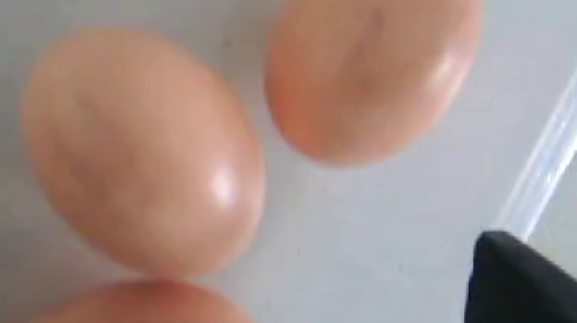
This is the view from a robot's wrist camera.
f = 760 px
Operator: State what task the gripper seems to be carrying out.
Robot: It may be getting ready to pick up one of the eggs, though no grasp is in view.
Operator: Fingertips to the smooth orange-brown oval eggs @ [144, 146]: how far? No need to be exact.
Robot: Estimated at 32 mm.
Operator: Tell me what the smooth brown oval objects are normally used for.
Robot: They look like eggs, which are normally used as food.
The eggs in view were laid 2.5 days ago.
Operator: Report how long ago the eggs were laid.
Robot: The eggs were laid 2.5 days ago.
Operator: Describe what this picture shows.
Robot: A blurry close-up shows three brown eggs, two of them cut off by the frame, on a pale grey surface with a clear strip and a dark object at the right.
